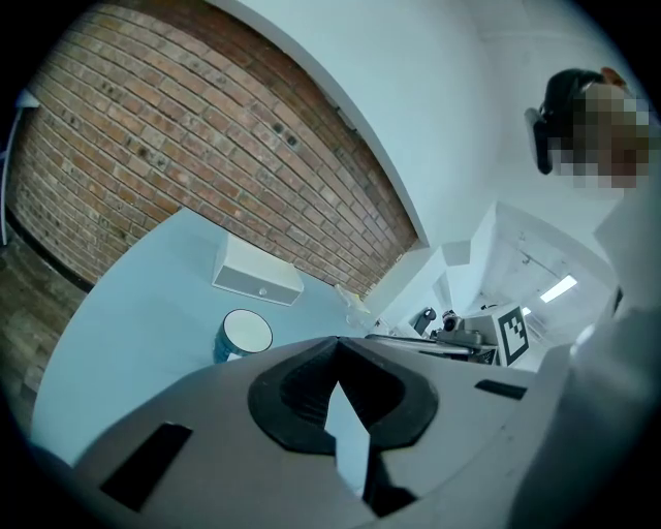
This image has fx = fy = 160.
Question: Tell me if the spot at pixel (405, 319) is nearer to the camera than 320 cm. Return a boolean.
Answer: True

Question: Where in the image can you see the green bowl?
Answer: I don't see the green bowl anywhere in the frame.

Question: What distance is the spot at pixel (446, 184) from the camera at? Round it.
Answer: Maybe 76 cm.

